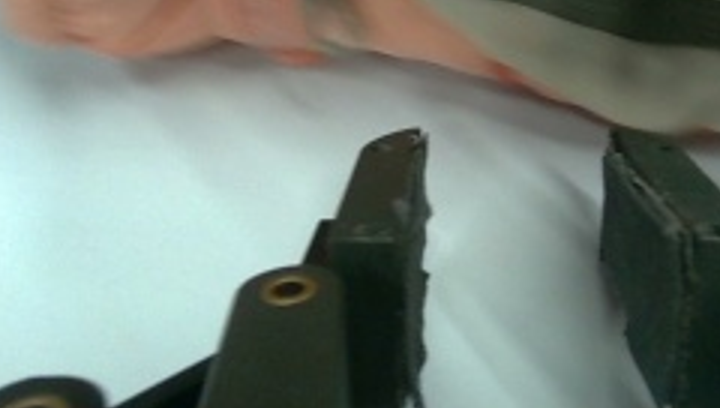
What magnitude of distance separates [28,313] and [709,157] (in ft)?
0.445

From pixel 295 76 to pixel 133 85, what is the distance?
1.56 inches

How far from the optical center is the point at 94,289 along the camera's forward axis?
142 millimetres

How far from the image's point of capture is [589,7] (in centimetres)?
11.3

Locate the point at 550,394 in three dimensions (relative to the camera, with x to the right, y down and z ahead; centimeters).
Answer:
(3.4, 3.3, 11.3)

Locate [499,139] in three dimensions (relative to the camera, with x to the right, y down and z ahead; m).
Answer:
(0.030, -0.014, 0.137)

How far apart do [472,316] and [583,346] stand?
2.1 cm

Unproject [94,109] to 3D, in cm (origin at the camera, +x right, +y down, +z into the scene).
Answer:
(-6.1, -2.3, 16.2)

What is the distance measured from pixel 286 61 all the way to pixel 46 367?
0.077 m

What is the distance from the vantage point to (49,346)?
13.9cm

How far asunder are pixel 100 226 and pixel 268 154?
0.123 ft

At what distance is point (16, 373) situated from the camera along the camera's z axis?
0.451ft

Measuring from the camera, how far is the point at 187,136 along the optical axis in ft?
0.504

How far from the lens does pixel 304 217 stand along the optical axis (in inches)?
5.35

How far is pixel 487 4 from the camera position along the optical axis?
4.77 inches

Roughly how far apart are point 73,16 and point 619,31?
10.9cm

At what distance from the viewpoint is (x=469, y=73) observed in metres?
0.146

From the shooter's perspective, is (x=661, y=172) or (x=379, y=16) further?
(x=379, y=16)

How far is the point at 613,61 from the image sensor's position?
0.386 ft

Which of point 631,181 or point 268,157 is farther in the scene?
point 268,157

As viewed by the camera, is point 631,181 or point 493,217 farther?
point 493,217
